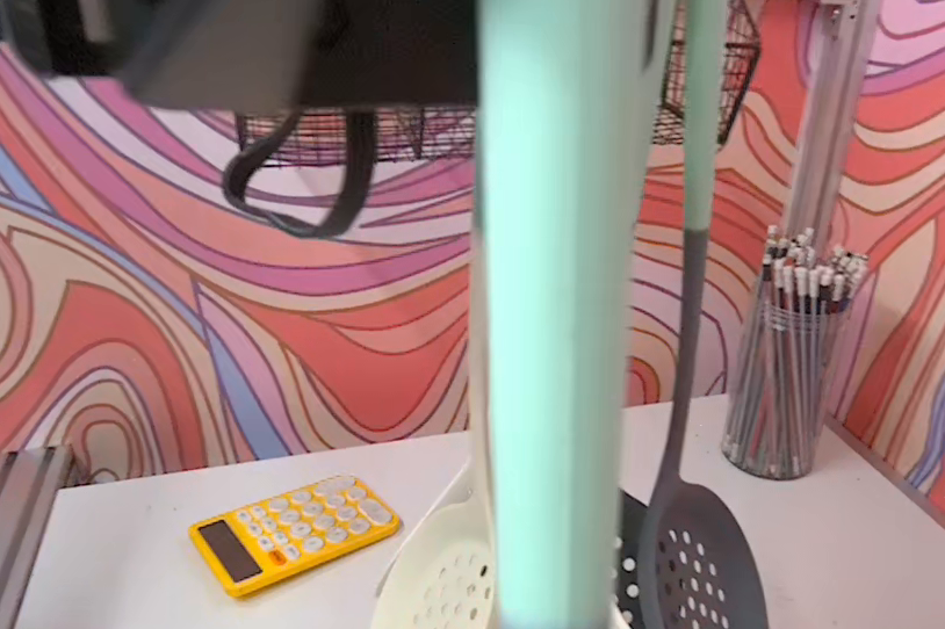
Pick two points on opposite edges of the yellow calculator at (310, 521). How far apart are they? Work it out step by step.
Actual size: about 13.5 cm
Opposite edges: (209, 565), (375, 494)
Size in pixels = sqrt((375 - 209)^2 + (565 - 494)^2) = 181 px
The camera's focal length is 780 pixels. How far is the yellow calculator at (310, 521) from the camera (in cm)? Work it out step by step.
Depth = focal length * actual size / size in pixels = 780 * 13.5 / 181 = 58.2 cm
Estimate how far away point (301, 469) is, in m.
0.690
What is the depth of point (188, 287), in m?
0.672
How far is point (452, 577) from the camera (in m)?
0.373
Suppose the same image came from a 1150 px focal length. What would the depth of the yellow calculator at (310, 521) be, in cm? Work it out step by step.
Depth = focal length * actual size / size in pixels = 1150 * 13.5 / 181 = 85.8 cm
